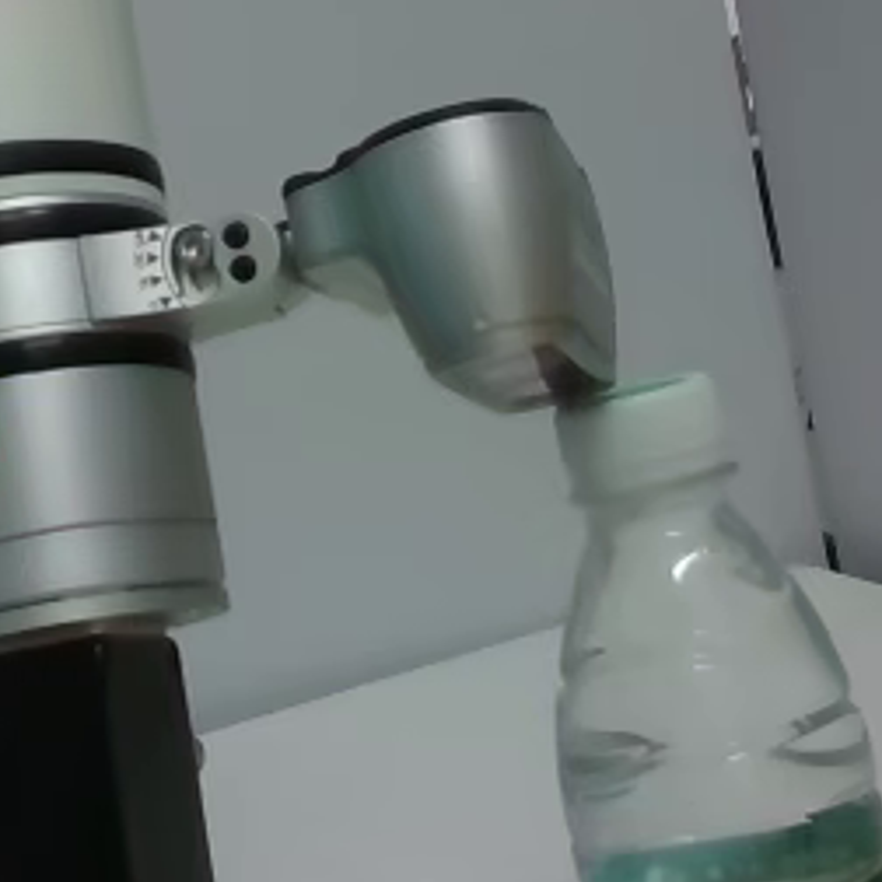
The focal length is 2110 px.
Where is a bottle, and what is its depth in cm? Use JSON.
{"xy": [715, 768], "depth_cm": 38.5}
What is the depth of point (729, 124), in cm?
90.8
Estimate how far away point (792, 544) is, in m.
0.927
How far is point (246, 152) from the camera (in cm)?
84.4
